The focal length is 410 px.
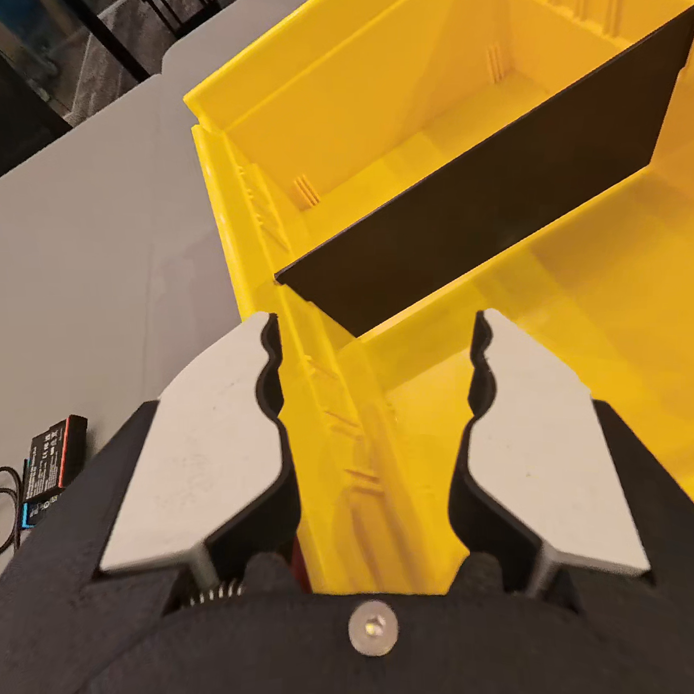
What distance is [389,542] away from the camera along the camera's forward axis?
142mm

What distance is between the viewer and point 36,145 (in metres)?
0.83

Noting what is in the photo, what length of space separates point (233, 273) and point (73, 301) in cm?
34.1

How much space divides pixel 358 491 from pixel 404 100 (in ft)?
0.83

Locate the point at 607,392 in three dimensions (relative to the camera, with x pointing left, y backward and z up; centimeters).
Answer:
(-11.7, -17.2, -2.1)

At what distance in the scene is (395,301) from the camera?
0.22m

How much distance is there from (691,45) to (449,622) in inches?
8.63

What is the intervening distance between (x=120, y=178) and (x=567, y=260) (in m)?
0.49

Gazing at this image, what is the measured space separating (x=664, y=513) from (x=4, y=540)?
0.43 meters

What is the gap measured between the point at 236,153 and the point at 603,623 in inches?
10.87

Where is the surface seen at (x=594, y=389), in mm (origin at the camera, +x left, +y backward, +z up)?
(-112, -175, -19)

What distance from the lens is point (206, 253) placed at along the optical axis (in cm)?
35.4

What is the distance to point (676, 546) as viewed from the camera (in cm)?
5.8

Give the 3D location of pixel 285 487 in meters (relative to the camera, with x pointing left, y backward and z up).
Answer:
(0.010, -0.073, -0.025)

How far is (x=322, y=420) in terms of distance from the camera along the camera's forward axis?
0.15 meters

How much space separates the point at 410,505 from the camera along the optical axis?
177mm

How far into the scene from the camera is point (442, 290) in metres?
0.23

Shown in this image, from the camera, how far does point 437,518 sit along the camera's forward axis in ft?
0.61
